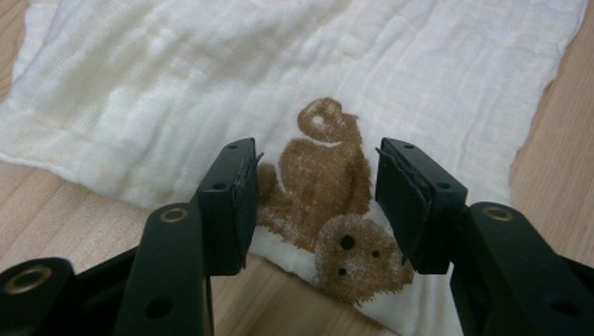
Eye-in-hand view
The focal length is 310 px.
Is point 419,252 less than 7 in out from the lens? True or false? True.
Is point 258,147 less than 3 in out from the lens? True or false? False.
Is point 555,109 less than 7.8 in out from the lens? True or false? True.
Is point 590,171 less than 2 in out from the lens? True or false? False.
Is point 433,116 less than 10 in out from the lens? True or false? True.
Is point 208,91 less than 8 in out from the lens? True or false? True.
